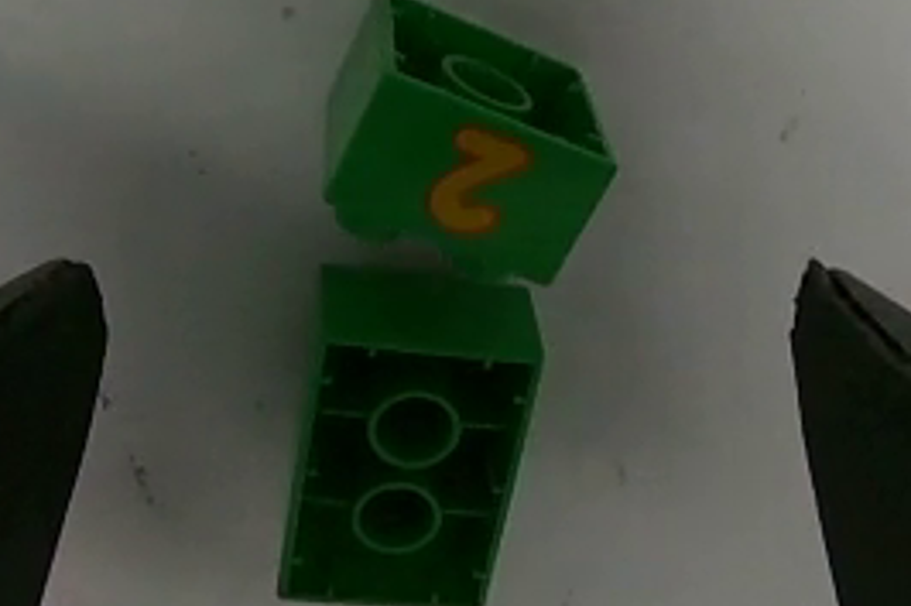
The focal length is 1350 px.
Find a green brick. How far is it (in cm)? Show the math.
Location: (426, 361)
Edges: (390, 605), (439, 276)
Size in pixels = sqrt((439 - 390)**2 + (605 - 276)**2) = 333 px
True size ~ 5.1 cm
Distance from the camera = focal length * true size / size in pixels = 1350 * 5.1 / 333 = 20.7 cm
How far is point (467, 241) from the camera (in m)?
0.17
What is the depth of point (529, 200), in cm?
16.6
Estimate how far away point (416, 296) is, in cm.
19.5
